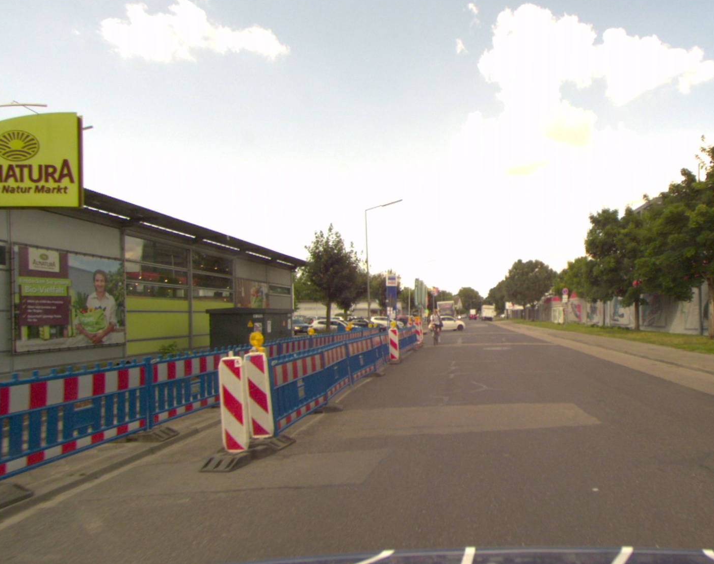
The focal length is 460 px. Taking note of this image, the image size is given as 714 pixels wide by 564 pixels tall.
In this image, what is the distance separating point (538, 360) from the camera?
14384 mm

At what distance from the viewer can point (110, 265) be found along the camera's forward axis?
17134 mm

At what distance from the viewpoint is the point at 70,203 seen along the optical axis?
9.91 m

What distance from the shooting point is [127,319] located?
1784 centimetres

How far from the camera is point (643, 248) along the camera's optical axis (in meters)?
25.8

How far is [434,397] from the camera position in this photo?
9146 mm

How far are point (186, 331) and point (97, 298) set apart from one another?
4807 millimetres

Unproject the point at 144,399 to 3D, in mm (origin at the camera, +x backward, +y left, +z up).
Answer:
(-7061, 2703, -1611)

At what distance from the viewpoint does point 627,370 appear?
38.2ft

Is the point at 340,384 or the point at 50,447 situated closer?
the point at 50,447

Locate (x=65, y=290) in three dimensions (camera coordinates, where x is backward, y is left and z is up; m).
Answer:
(-15.47, 7.73, -0.33)

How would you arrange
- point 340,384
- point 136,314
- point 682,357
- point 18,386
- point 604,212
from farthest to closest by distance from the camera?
point 604,212 > point 136,314 > point 682,357 > point 18,386 > point 340,384

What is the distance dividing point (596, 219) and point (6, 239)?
29.8m

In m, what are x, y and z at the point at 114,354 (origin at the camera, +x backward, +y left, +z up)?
(-17.18, 7.36, -2.41)

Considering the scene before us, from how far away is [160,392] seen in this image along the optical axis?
7.44 m

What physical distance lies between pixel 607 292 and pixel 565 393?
23801 mm

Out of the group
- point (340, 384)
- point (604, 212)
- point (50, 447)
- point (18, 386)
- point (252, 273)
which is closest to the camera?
point (50, 447)

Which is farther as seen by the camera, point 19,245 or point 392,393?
point 19,245

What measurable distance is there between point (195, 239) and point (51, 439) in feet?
46.3

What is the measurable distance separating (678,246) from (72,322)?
923 inches

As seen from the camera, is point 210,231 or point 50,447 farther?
point 210,231

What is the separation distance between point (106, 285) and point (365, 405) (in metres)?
11.2

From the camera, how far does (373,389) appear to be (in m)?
10.9
